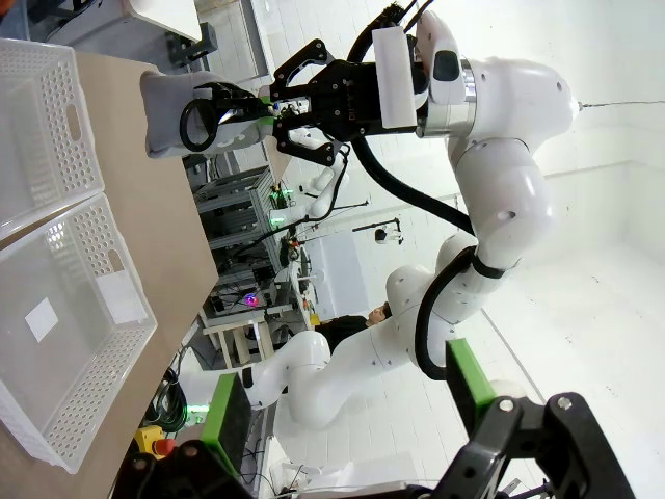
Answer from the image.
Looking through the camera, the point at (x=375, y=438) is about 109.6 inches away.
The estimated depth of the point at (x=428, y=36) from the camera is 11.0 inches.
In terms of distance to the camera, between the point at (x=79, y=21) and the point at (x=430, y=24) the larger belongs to the point at (x=79, y=21).
